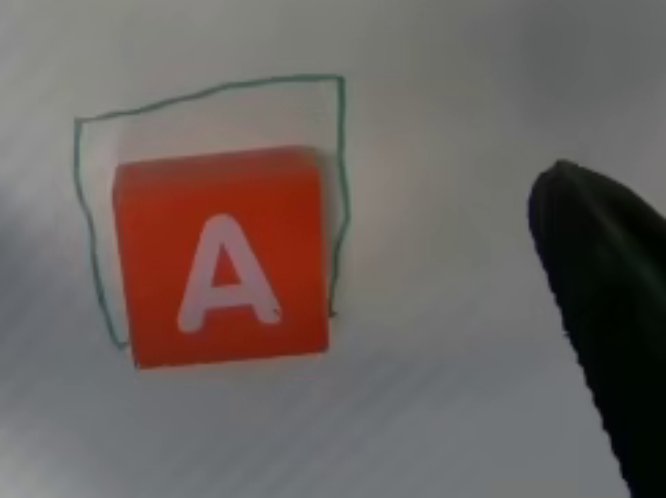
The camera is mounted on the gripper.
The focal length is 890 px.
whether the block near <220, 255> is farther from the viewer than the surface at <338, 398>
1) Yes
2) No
2
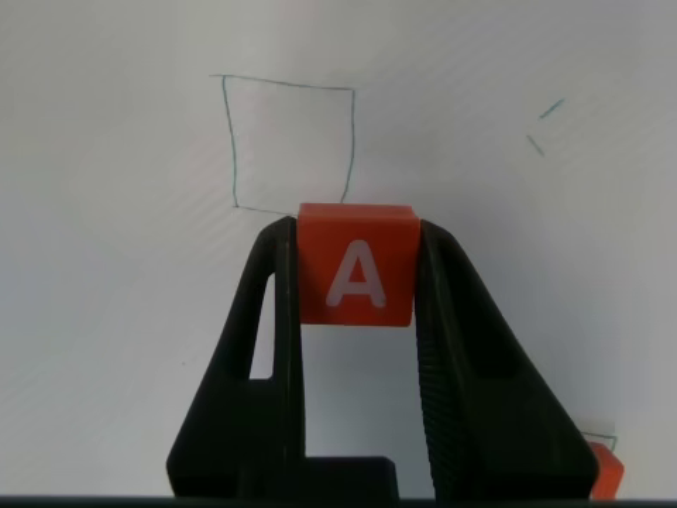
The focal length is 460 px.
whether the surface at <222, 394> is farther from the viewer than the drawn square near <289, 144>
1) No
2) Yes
1
